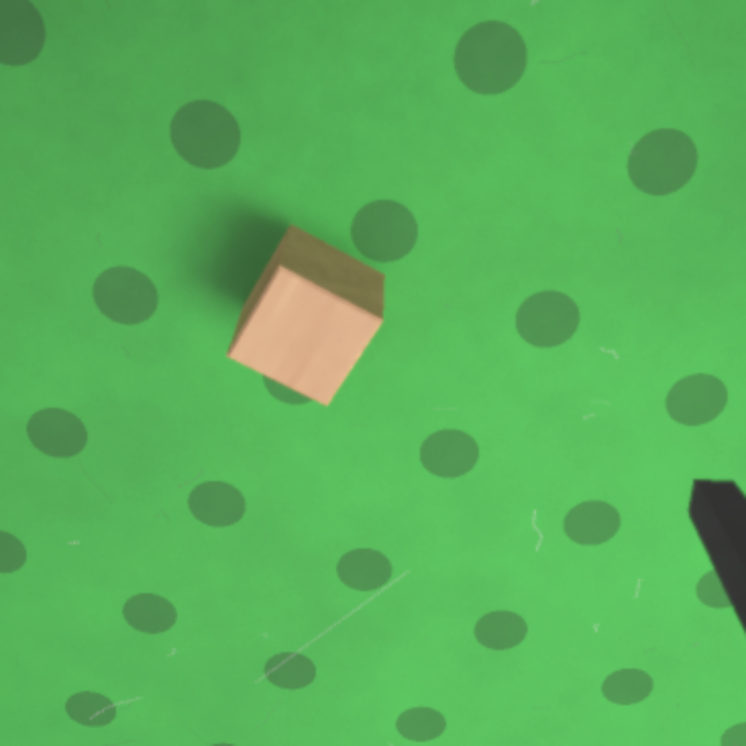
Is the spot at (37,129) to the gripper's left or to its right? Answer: left
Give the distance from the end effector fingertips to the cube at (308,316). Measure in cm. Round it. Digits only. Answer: 7
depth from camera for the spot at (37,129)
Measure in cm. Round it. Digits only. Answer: 20
